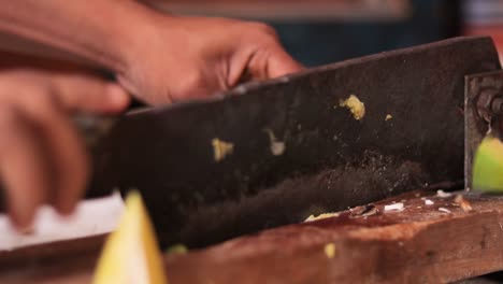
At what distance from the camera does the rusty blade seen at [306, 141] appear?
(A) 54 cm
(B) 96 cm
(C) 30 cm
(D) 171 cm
(A)
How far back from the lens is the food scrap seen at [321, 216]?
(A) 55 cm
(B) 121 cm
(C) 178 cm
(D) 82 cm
(A)
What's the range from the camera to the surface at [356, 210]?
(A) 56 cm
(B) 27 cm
(A)
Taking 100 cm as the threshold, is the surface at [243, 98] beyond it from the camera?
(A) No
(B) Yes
(A)
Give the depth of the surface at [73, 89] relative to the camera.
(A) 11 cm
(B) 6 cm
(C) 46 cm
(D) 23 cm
(C)
